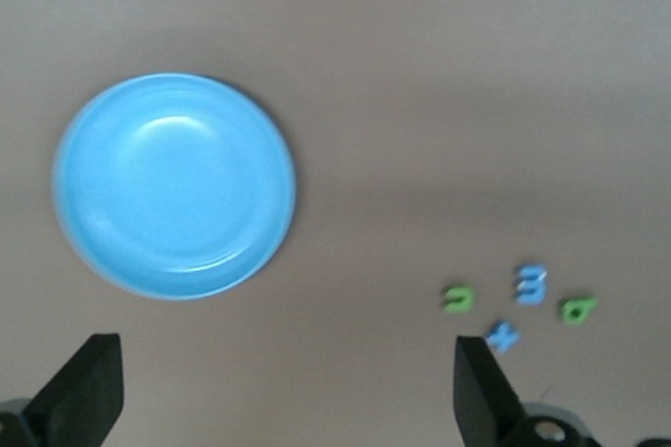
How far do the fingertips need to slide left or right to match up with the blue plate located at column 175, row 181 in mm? left 121 mm
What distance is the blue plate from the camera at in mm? 499 mm
